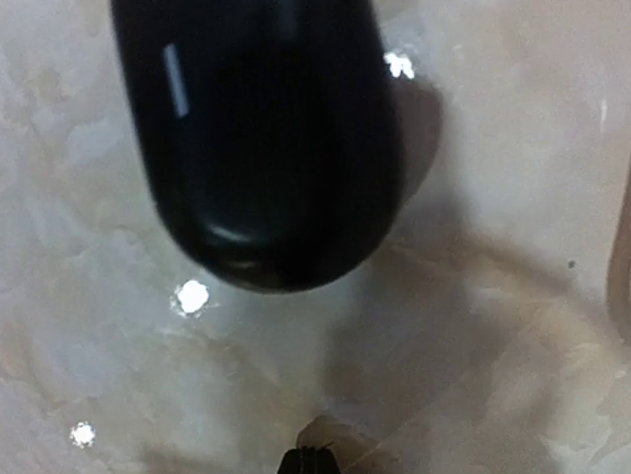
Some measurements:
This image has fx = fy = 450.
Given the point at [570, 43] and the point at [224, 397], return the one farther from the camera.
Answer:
the point at [224, 397]
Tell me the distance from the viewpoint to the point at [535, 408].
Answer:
~0.085 m
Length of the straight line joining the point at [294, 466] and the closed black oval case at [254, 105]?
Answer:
~0.068 m
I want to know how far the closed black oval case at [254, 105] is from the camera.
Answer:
~0.055 m
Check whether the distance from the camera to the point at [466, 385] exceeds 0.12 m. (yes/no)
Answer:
no
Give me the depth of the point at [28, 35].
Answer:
~0.079 m
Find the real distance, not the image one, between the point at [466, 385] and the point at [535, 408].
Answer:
~0.018 m
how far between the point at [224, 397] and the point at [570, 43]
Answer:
~0.100 m
